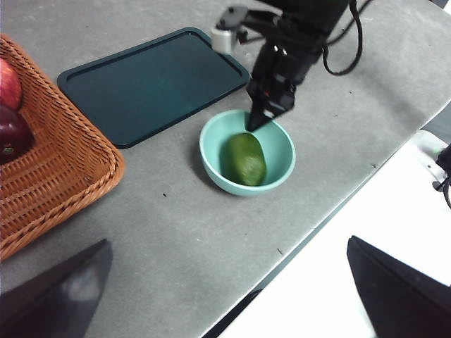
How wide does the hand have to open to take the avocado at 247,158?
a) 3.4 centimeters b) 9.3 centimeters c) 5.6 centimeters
c)
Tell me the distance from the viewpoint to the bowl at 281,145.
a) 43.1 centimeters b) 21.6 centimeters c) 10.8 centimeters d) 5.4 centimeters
a)
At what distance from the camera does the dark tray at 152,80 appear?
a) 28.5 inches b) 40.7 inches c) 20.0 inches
c)
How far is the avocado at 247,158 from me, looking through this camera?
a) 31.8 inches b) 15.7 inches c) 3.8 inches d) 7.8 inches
b)
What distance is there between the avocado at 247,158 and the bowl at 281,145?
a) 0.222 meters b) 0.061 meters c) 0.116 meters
b)
